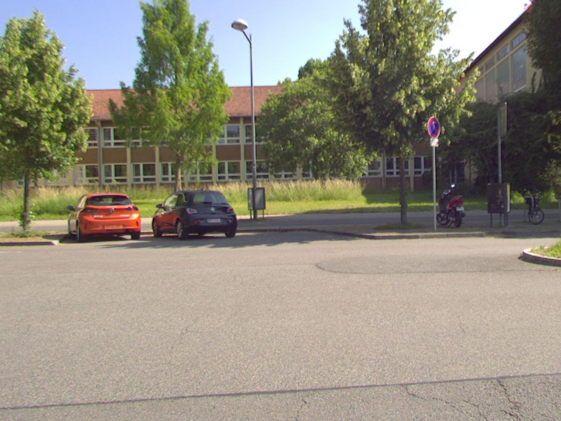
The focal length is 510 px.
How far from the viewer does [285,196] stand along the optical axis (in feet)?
104

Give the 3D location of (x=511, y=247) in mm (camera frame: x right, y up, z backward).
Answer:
(4983, -799, -10602)

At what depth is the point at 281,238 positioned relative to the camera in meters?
15.8

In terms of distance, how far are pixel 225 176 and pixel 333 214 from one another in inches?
1193

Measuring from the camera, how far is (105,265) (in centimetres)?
986

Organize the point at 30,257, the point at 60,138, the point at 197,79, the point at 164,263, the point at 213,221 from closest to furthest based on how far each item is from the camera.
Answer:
the point at 164,263
the point at 30,257
the point at 213,221
the point at 60,138
the point at 197,79

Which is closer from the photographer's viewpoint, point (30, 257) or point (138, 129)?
point (30, 257)

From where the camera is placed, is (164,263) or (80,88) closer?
(164,263)

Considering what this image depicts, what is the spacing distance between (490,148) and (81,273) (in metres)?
24.2

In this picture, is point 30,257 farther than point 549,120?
No

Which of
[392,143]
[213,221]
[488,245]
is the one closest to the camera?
[488,245]

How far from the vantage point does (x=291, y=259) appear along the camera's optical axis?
9.63 m

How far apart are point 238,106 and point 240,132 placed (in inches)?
257

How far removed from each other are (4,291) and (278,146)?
2698 centimetres

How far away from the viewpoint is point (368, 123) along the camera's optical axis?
48.1 feet

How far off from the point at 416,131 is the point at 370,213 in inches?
345

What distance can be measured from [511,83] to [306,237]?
27.7 metres

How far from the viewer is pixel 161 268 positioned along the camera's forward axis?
914cm

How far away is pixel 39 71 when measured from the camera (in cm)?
1711

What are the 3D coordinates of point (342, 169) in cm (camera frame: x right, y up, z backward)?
(429, 270, -3499)

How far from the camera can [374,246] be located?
11819 mm

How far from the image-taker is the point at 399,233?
14405 millimetres

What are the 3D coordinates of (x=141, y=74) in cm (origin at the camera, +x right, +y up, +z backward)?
(-895, 868, -3489)
